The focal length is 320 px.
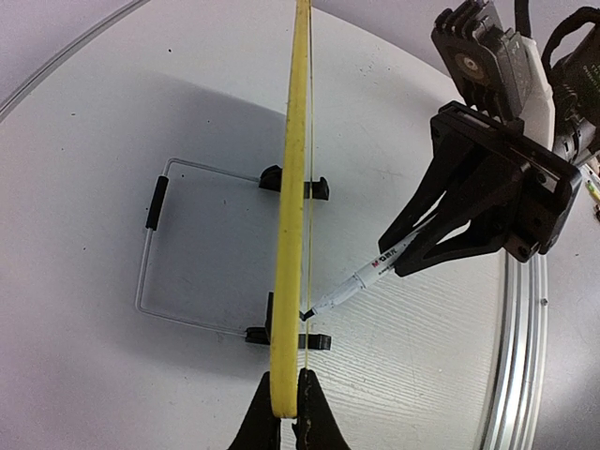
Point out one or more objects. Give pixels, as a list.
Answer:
- wire stand (150, 253)

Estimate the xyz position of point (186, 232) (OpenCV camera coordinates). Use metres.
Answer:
(-0.100, 0.013, 0.291)

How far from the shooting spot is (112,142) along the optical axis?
1.020ft

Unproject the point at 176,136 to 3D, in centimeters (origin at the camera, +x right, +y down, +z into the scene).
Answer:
(-12.9, -9.3, 33.4)

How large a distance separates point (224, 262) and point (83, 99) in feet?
0.914

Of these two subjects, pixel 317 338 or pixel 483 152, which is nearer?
pixel 483 152

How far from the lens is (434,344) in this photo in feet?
0.992

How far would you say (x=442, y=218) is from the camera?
14.8 cm

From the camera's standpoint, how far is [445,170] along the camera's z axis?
164 mm

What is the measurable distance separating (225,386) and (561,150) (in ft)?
1.019

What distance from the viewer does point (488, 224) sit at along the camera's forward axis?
164mm

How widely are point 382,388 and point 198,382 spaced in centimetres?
17.2

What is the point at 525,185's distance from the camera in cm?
14.3

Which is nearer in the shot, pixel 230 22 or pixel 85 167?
pixel 85 167

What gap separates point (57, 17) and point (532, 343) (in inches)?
32.85

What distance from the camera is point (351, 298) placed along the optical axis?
303 mm

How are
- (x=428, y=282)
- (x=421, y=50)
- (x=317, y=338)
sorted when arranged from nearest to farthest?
(x=317, y=338)
(x=428, y=282)
(x=421, y=50)

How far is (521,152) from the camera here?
0.467ft
